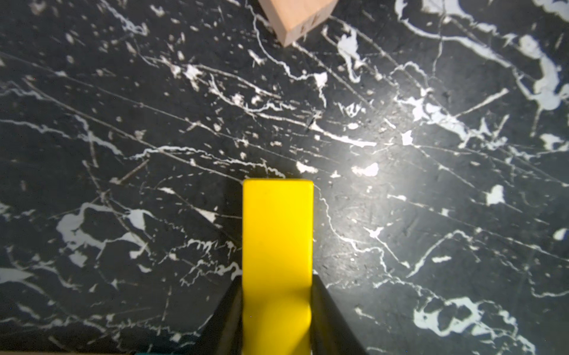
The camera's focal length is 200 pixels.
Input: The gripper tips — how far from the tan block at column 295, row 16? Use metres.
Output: 0.108
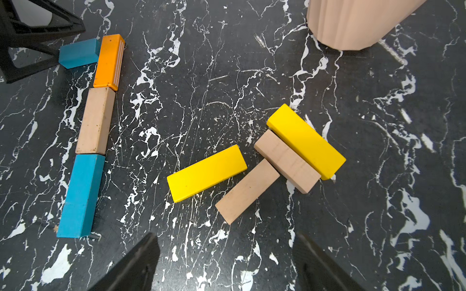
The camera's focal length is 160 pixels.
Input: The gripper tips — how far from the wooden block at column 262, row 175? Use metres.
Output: 0.100
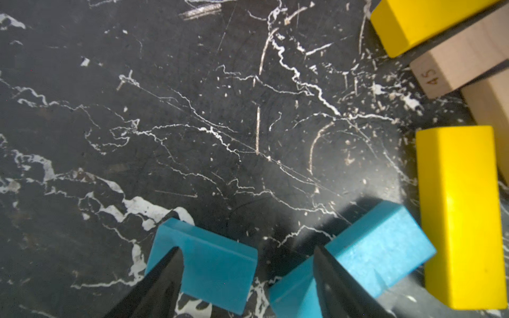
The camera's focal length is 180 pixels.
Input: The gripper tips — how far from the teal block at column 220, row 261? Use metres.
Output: 0.017
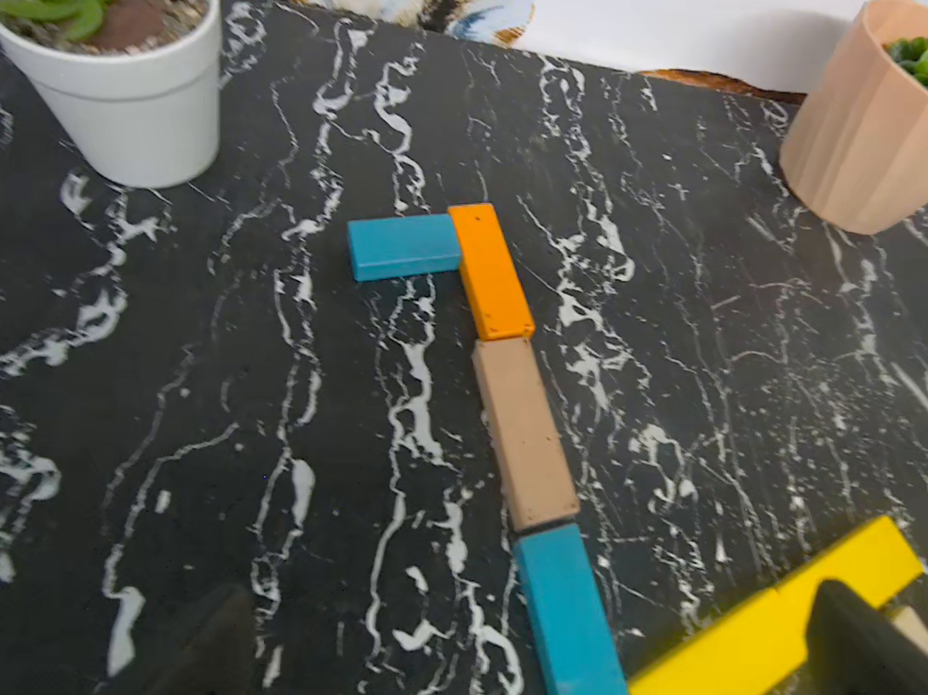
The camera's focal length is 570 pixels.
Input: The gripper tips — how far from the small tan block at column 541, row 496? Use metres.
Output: 0.178
